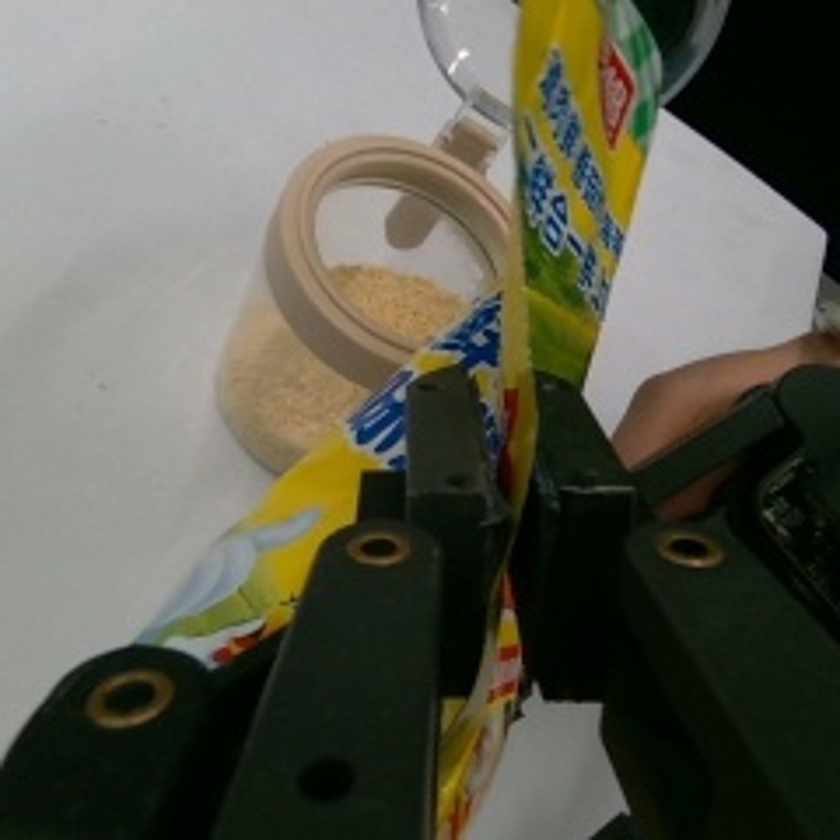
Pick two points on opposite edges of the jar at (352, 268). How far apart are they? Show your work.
Physical size ≈ 11.2 cm
Edge pixels: (219, 402), (459, 162)
Apparent size = √((459 − 219)² + (402 − 162)²) = 339 px
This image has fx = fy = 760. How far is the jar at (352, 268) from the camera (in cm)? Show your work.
Depth = focal length × physical size / apparent size = 760 × 11.2 / 339 = 25.1 cm
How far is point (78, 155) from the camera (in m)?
0.29
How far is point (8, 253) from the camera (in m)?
0.26
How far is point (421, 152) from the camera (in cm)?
22.6
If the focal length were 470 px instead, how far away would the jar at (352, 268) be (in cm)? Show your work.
Depth = focal length × physical size / apparent size = 470 × 11.2 / 339 = 15.5 cm
